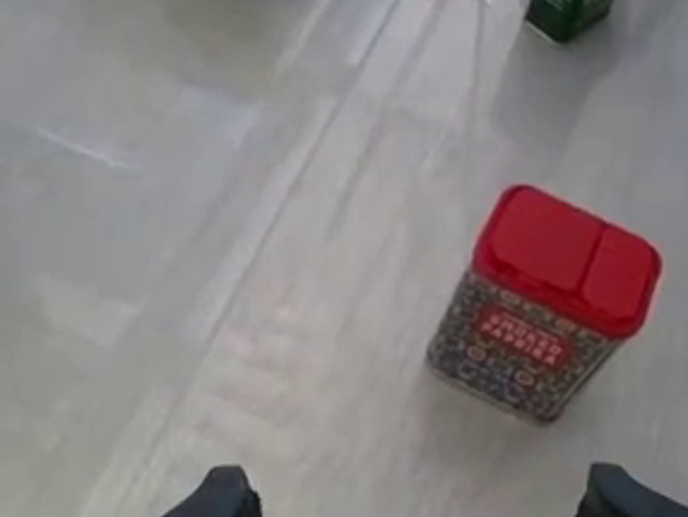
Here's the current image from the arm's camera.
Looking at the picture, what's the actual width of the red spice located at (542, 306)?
Close to 6.3 cm.
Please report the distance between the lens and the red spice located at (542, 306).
I'd estimate 28.6 cm.
